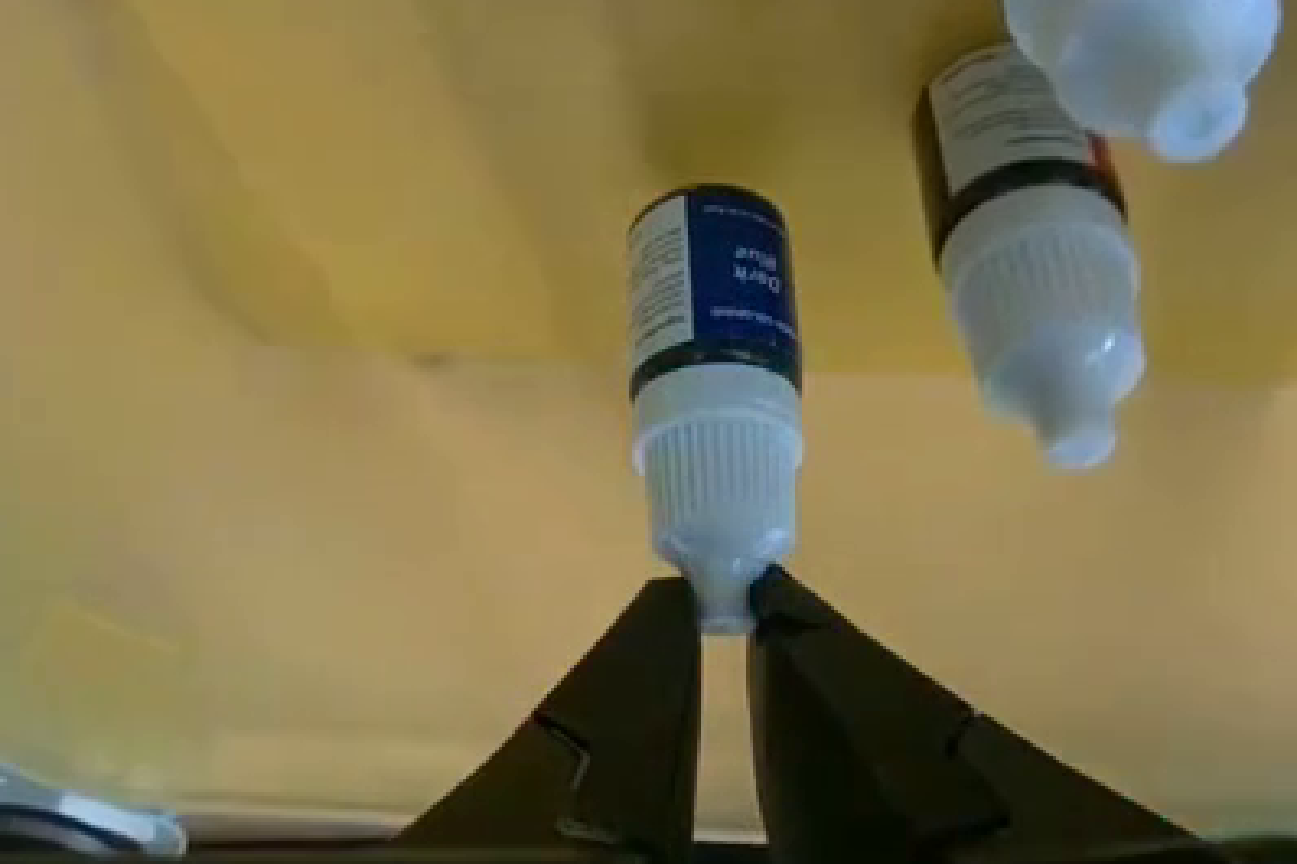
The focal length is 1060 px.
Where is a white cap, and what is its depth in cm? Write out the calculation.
Pixel: (1142, 1)
Endpoints: (1008, 19), (1279, 19)
Span in pixels = 1279 - 1008 = 271 px
Physical span ≈ 1.9 cm
Depth = focal length × physical span / span in pixels = 1060 × 1.9 / 271 = 7.4 cm
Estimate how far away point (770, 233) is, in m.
0.115
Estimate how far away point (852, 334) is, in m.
0.151
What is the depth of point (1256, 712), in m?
0.235
